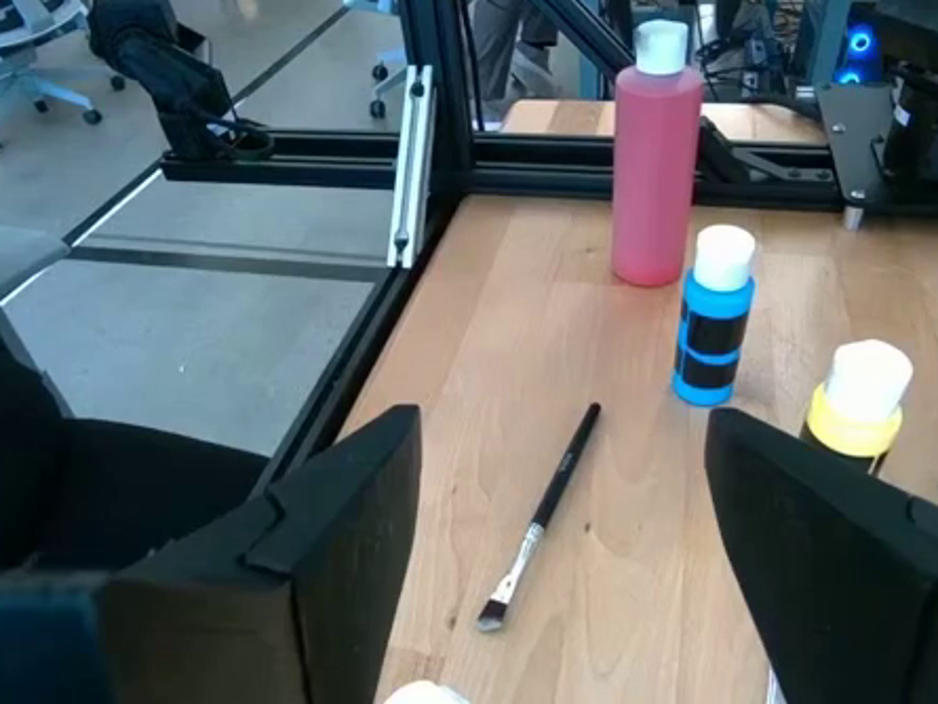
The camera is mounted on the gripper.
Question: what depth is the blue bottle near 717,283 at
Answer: 330mm.

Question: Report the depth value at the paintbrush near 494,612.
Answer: 291mm.

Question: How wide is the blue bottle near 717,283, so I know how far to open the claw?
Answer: 31mm.

